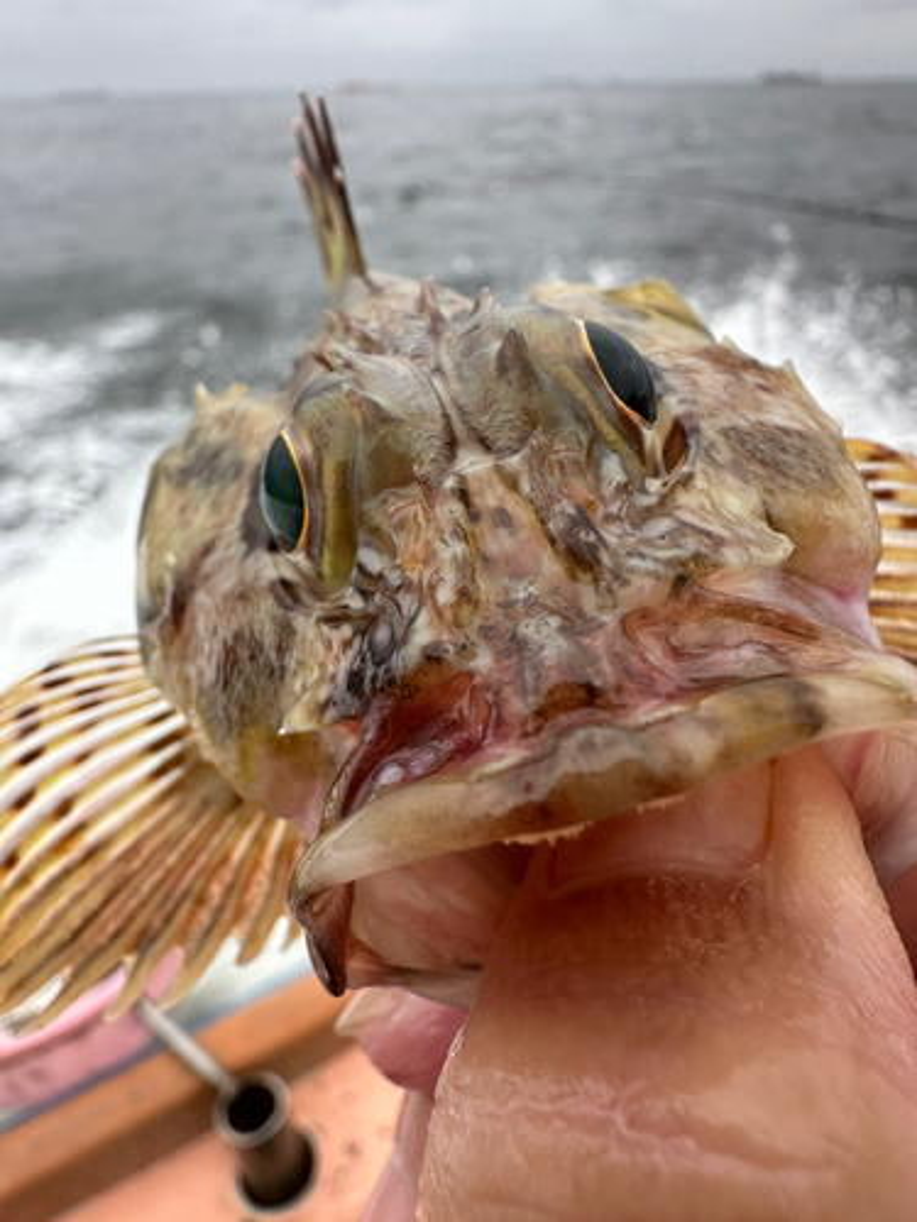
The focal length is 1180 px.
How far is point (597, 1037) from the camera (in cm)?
35.0
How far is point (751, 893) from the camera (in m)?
0.365
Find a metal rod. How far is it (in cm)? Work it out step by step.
Position in the image: (187, 1047)
Endpoints: (138, 1003), (235, 1091)
Size in pixels = √((235 - 138)² + (1091 - 1003)²) = 131 px
Real size ≈ 8.0 cm
Distance from the camera = focal length · real size / size in pixels = 1180 · 8.0 / 131 = 72.1 cm
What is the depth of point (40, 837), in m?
0.591
